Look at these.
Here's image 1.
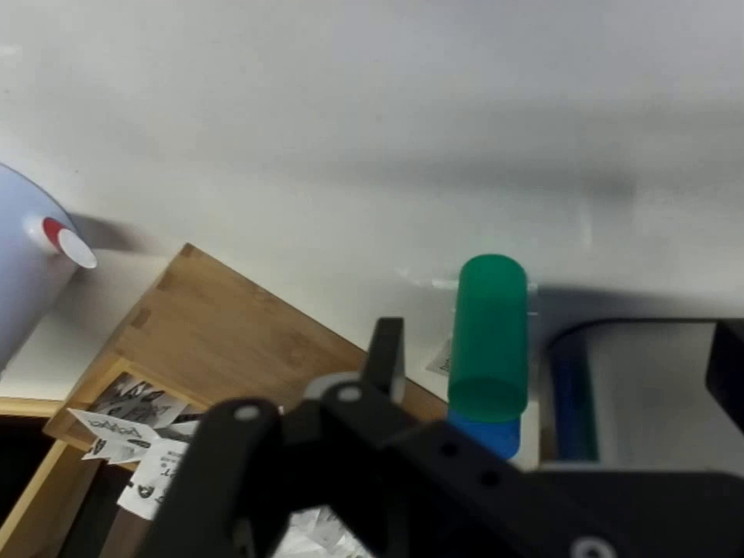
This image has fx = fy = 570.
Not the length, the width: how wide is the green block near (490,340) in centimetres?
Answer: 2.8 cm
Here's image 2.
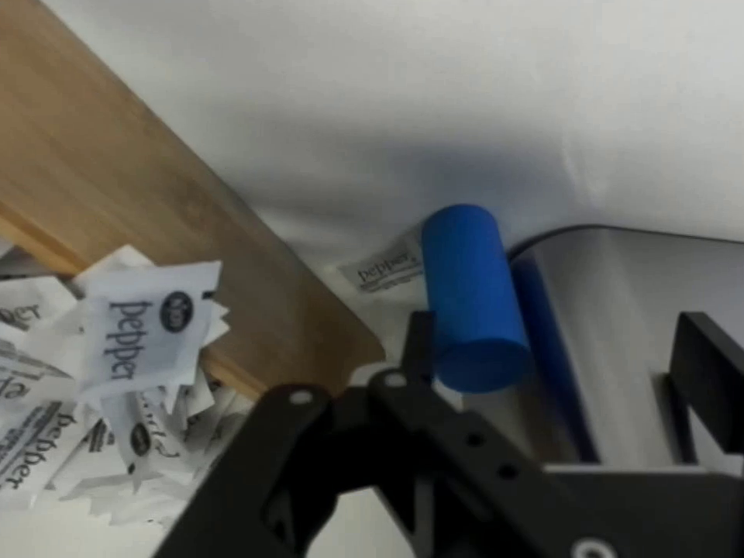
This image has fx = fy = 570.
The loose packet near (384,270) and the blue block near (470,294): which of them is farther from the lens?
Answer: the loose packet
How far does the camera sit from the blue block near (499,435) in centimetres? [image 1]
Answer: 22.2 cm
